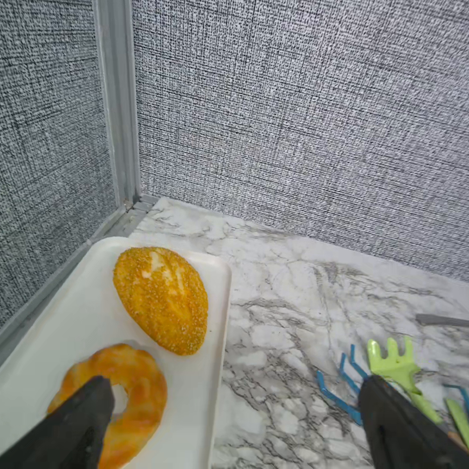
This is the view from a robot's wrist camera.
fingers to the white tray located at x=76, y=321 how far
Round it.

Around 29 cm.

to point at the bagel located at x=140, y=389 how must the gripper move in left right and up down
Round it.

Left by 9 cm, down by 15 cm.

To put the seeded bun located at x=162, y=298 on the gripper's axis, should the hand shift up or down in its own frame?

Down.

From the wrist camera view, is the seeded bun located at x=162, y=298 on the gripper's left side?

Yep.

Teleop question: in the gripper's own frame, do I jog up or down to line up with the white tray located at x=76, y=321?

Down.

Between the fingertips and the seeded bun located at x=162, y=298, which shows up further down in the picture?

The fingertips.

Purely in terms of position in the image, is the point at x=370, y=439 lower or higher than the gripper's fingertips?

Lower.

